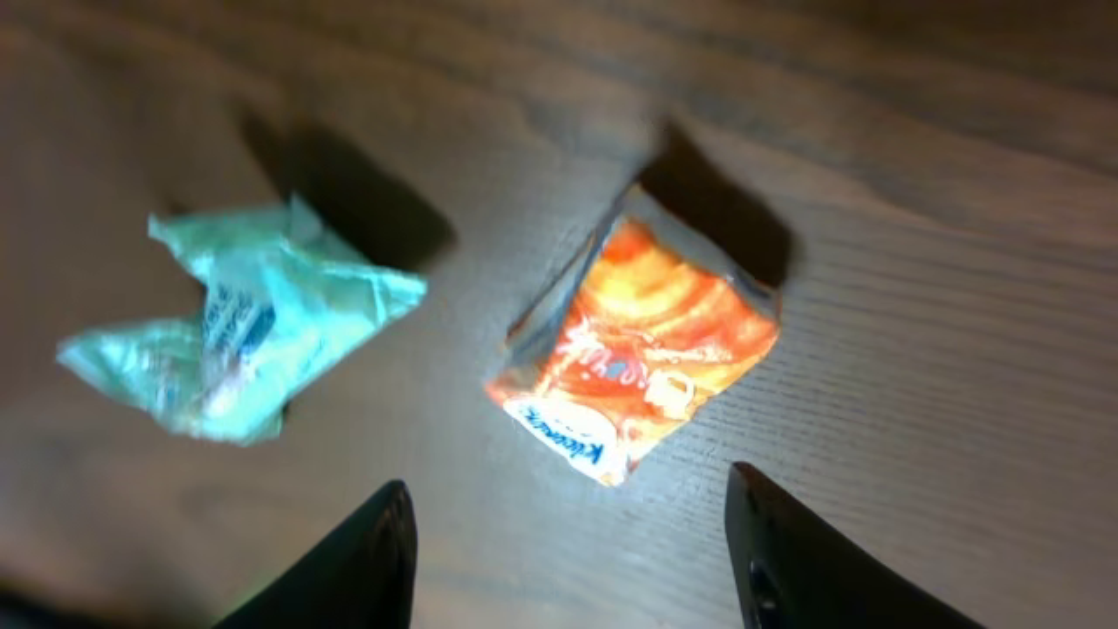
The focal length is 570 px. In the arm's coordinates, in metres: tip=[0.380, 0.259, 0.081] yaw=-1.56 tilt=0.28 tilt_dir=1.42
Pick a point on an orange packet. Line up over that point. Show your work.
Orange packet: pixel (650, 325)
Spot straight below the gripper: (616, 364)
Error right in the image ≈ 0.008 m
Error up in the image ≈ 0.012 m
Image right, in the arm's axes = (cos(yaw), sin(yaw)) = (cos(-1.56), sin(-1.56)) = (0.011, -1.000)
Image up, in the arm's axes = (-sin(yaw), cos(yaw)) = (1.000, 0.011)
Move = error right · image right + error up · image up = 0.008 · (0.011, -1.000) + 0.012 · (1.000, 0.011) = (0.012, -0.008) m
New position = tip + move = (0.380, 0.259) + (0.012, -0.008) = (0.392, 0.251) m
Distance to move = √(0.012² + (-0.008)²) = 0.014 m
Lined up before the move (within 0.02 m)? 0.014 < 0.02, so yes
